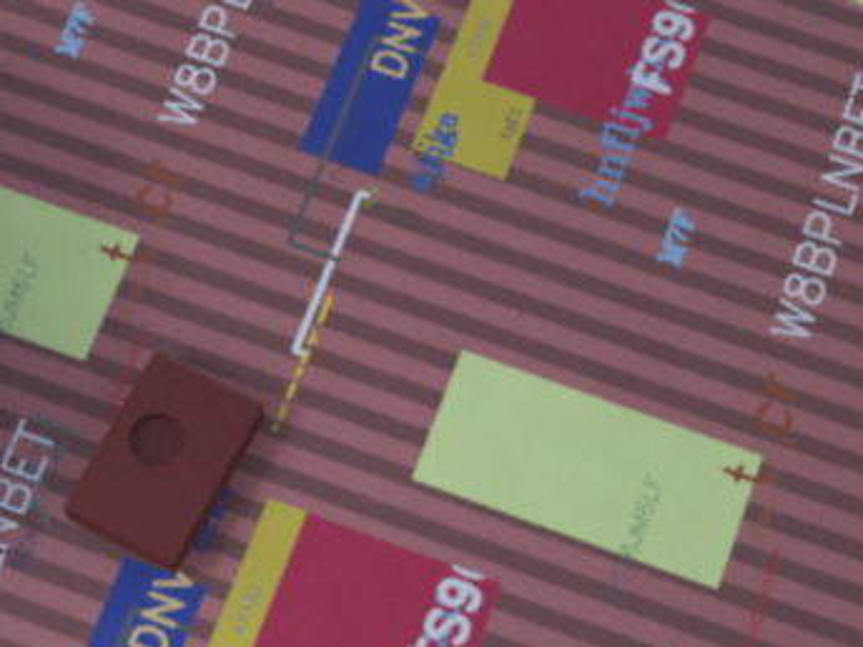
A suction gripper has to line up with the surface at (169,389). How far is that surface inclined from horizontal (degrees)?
0 degrees
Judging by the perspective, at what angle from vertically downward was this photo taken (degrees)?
22 degrees
